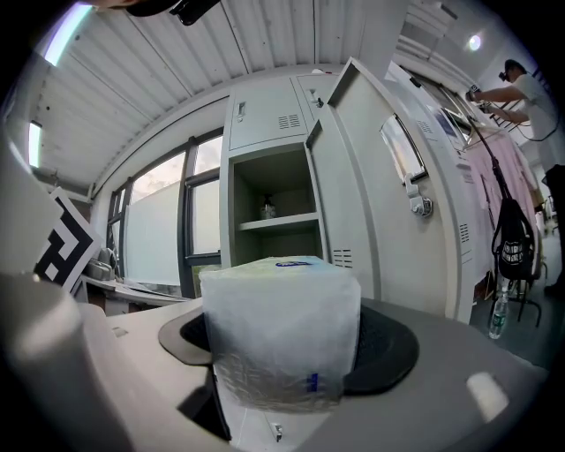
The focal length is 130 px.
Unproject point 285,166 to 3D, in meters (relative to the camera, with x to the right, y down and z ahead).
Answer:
(0.011, -0.240, 0.498)

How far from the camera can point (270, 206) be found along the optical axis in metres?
0.594

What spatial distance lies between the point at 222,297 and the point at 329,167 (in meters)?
0.298

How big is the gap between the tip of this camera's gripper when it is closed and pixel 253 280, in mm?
52

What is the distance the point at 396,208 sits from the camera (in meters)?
0.139

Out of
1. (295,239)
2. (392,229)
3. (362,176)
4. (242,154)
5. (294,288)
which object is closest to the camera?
(294,288)

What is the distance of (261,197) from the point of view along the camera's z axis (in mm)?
739

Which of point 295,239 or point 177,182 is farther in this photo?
point 177,182

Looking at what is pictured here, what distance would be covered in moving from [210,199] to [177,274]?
870 millimetres

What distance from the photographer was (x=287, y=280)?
0.061 metres

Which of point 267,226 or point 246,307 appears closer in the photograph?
point 246,307

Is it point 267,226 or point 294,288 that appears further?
point 267,226

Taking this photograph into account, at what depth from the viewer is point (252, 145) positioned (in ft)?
1.234

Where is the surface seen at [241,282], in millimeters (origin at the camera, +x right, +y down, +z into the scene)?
(-21, 28, 63)

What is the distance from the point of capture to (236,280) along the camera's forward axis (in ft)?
0.207

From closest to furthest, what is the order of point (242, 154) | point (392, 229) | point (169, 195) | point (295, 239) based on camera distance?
point (392, 229) → point (242, 154) → point (295, 239) → point (169, 195)

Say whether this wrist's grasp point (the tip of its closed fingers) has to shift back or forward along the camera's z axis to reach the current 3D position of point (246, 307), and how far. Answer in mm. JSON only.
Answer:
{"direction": "back", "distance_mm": 46}

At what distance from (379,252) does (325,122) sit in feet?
0.925

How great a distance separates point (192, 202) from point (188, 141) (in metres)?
0.905

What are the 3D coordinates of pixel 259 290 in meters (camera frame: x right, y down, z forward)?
(-0.012, 0.031, 0.061)

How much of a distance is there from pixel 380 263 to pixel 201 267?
4.603ft

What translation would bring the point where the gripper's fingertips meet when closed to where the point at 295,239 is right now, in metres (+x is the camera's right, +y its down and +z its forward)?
(0.073, 0.013, 0.598)

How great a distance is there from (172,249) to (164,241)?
18.4 centimetres

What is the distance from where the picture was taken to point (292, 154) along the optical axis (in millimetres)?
432

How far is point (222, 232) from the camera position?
13.64 inches

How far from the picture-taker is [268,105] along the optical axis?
39.8 cm

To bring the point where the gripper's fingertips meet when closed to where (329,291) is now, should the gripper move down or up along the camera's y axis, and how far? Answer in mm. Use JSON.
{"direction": "up", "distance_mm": 22}
